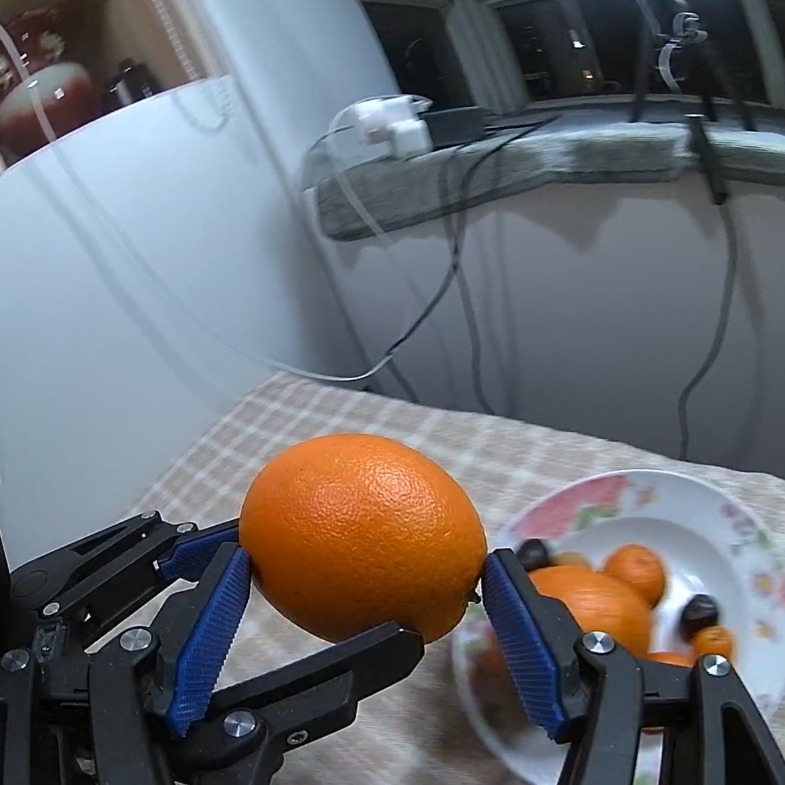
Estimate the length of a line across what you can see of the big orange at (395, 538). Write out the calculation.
Real size ≈ 6.9 cm
Opposite edges: (239, 536), (485, 540)
Size in the image = √((485 − 239)² + (540 − 536)²) = 246 px
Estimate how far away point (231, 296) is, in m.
0.50
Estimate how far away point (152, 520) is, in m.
0.17
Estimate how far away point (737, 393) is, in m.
0.31
